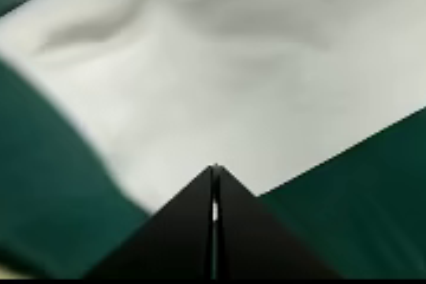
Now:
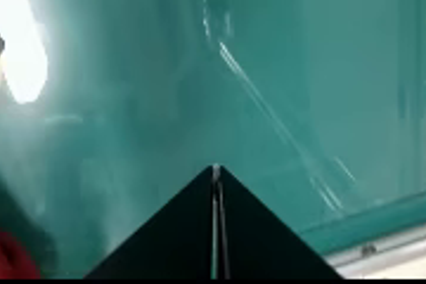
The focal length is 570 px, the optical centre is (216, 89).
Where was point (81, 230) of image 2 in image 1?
out of view
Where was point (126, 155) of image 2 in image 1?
out of view
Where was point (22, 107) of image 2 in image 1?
out of view
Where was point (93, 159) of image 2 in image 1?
out of view
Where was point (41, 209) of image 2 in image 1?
out of view
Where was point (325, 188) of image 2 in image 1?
out of view
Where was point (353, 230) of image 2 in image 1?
out of view
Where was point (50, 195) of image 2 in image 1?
out of view
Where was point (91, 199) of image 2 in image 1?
out of view
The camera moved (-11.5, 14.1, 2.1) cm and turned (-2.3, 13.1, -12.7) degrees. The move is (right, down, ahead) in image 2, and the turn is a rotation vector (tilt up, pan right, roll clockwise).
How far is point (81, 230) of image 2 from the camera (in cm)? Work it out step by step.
In image 1: out of view, so can't triangulate
Depth ~ 38.7 cm
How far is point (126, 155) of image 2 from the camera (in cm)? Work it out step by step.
In image 1: out of view, so can't triangulate
Depth ~ 37.1 cm
